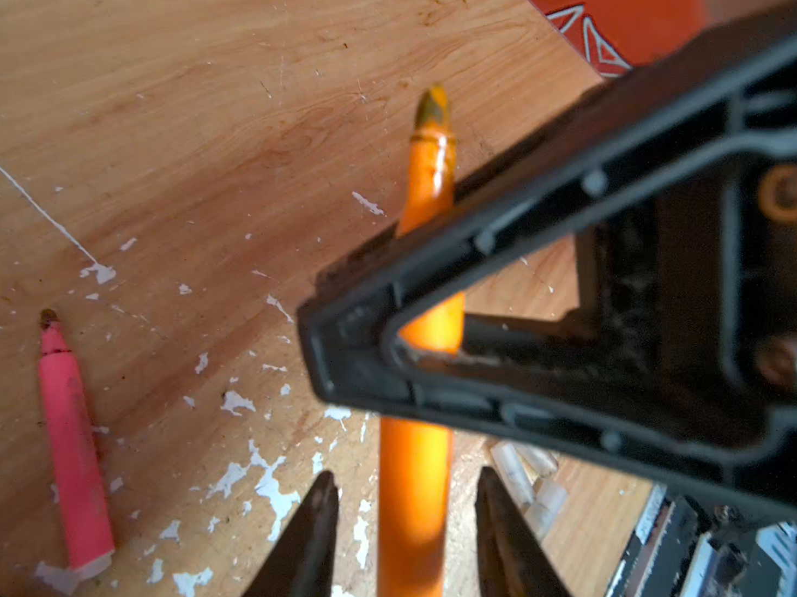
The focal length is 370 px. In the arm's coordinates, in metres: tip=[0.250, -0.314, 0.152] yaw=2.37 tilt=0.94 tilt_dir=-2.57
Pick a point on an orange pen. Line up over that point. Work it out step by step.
Orange pen: at (415, 508)
Where the gripper would land: (397, 491)
Offset right in the image ≈ 0.000 m
Offset up in the image ≈ -0.003 m
Image right, in the arm's axes = (cos(yaw), sin(yaw)) = (cos(2.37), sin(2.37)) = (-0.717, 0.697)
Image up, in the arm's axes = (-sin(yaw), cos(yaw)) = (-0.697, -0.717)
Move = offset right × image right + offset up × image up = 0.000 × (-0.717, 0.697) + (-0.003) × (-0.697, -0.717) = (0.002, 0.002) m
New position = tip + move = (0.250, -0.314) + (0.002, 0.002) = (0.252, -0.312) m
Length of the move = √(0.002² + 0.002²) = 0.003 m
Lined up already (within 0.02 m)? 0.003 < 0.02, so yes
